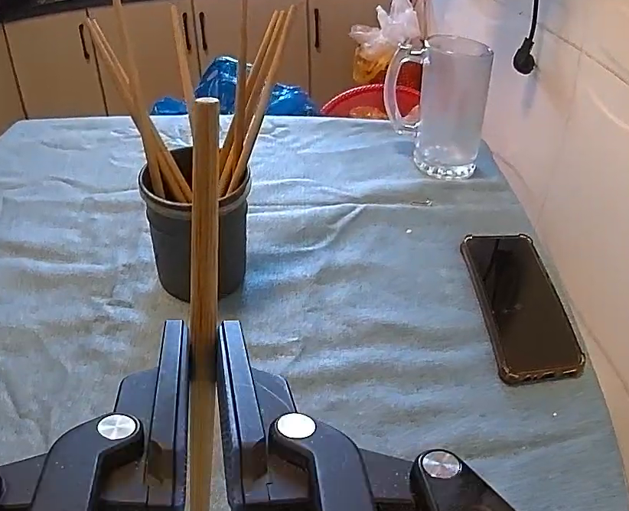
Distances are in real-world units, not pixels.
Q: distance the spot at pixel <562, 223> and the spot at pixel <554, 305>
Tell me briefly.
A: Roughly 29.4 centimeters.
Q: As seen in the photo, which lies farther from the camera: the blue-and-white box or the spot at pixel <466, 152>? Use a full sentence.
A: I don't see the blue-and-white box anywhere in the frame.
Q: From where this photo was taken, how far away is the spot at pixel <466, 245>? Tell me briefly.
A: That's 43.1 centimeters.
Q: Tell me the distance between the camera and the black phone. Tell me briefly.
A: It's about 37.2 centimeters away.
